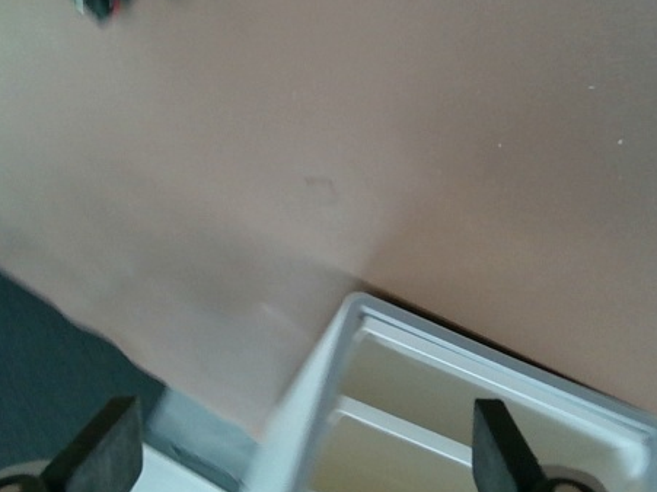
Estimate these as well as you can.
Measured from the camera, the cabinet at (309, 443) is 37.5 cm away.
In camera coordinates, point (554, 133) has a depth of 28.5 cm.
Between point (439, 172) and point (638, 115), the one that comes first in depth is point (638, 115).
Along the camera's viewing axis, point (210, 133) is 37.6 cm out.
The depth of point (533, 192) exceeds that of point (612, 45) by 8.0 cm.
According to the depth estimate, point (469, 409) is 50.2 cm from the camera.
